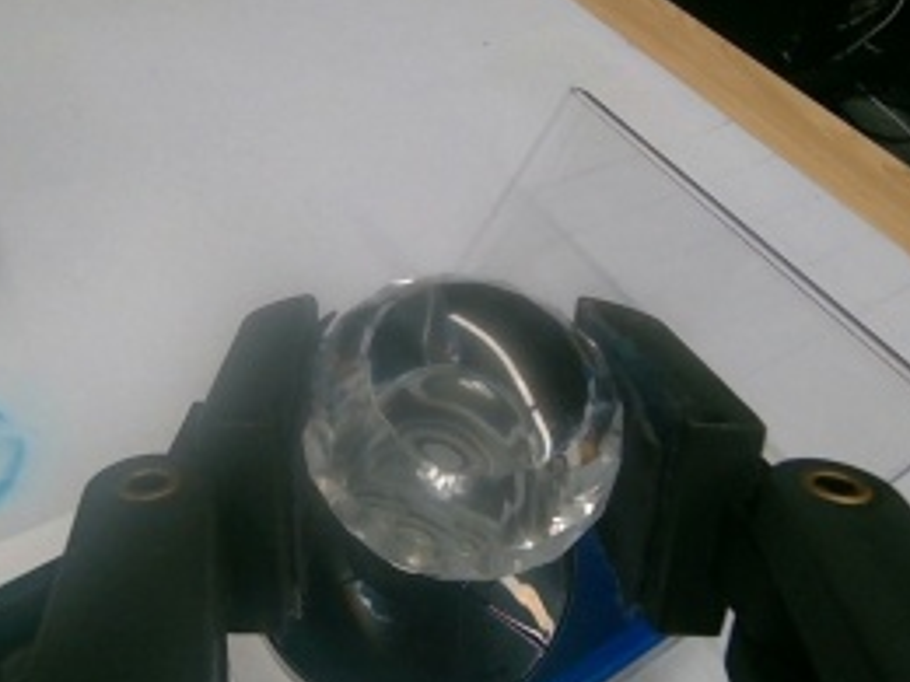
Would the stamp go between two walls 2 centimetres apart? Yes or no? No
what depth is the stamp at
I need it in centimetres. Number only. 8.7
